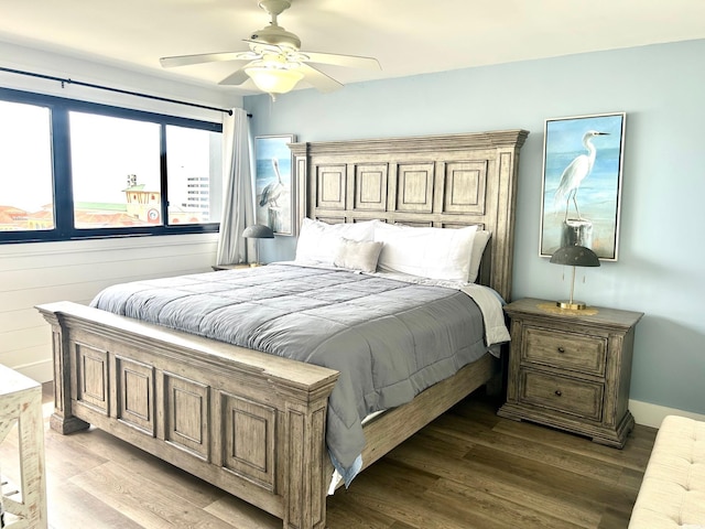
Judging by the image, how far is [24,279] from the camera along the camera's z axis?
3928 millimetres

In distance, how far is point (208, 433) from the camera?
247 cm

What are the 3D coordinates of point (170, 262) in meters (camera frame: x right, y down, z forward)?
(-1.72, -0.02, 4.96)

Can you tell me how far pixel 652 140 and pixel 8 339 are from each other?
469 centimetres

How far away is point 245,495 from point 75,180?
3.15 meters

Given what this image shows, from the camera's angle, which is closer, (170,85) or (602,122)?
(602,122)

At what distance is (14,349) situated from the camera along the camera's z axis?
3.91 meters

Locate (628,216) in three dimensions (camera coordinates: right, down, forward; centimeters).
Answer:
(183, -32, 350)

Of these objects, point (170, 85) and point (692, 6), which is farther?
point (170, 85)

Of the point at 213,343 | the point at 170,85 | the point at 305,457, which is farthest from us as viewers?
the point at 170,85

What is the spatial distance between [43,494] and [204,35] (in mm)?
2763

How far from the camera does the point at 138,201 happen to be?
4.80 metres

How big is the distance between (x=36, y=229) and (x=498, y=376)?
367 cm

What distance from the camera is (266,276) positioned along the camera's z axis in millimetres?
3889

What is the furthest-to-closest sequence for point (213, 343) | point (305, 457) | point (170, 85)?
point (170, 85)
point (213, 343)
point (305, 457)

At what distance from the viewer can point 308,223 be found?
479 centimetres

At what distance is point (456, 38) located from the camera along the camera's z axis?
3381 millimetres

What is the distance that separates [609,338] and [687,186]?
1.09m

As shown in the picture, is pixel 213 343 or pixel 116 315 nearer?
pixel 213 343

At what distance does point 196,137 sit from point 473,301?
11.1 ft

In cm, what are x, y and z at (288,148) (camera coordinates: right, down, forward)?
(-63, -114, 516)

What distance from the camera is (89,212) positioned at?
174 inches

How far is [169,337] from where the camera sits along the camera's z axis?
259 cm
